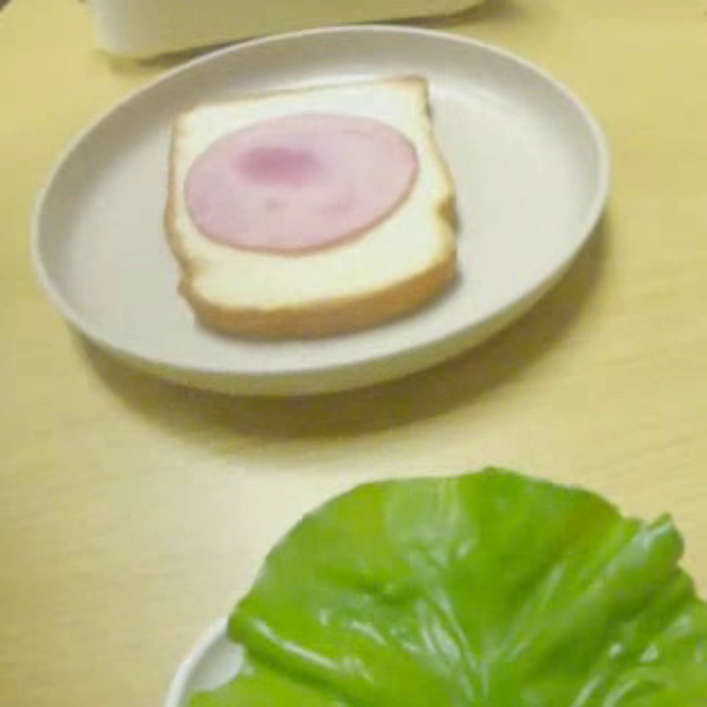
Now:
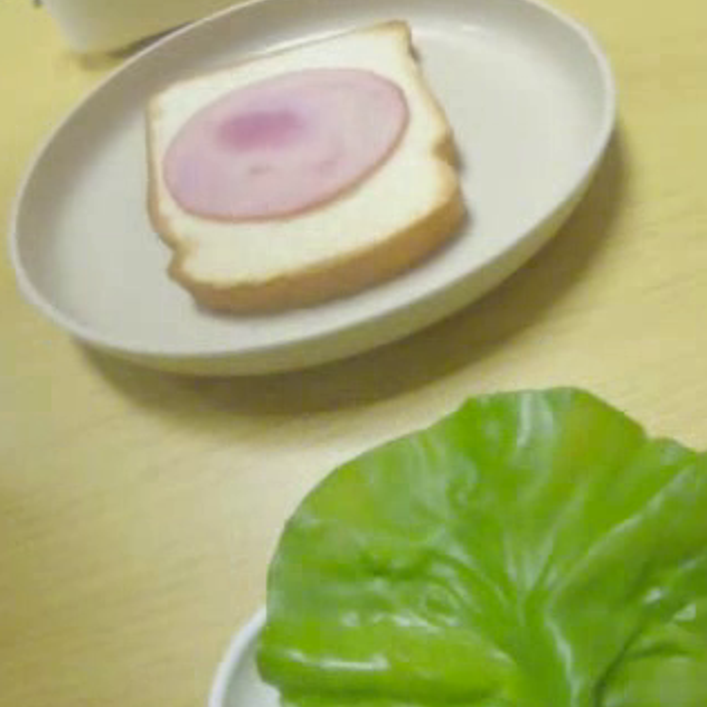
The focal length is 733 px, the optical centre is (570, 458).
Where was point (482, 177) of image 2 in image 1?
[476, 241]
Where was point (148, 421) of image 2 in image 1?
[139, 424]
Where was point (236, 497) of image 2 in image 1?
[217, 506]
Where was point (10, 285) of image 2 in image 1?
[20, 273]
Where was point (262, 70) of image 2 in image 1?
[288, 105]
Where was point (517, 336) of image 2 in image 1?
[491, 392]
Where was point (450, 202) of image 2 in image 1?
[446, 261]
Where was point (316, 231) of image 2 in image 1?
[320, 270]
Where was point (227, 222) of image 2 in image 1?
[238, 249]
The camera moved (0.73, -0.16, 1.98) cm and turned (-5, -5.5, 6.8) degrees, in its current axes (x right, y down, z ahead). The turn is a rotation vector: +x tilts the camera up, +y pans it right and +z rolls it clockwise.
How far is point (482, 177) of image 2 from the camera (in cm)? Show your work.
Same point in image 1: (476, 241)
Lens distortion: too large to triangulate
Estimated depth ≈ 21.5 cm
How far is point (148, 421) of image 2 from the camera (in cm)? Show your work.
Same point in image 1: (139, 424)
Lens distortion: too large to triangulate
Estimated depth ≈ 18.8 cm
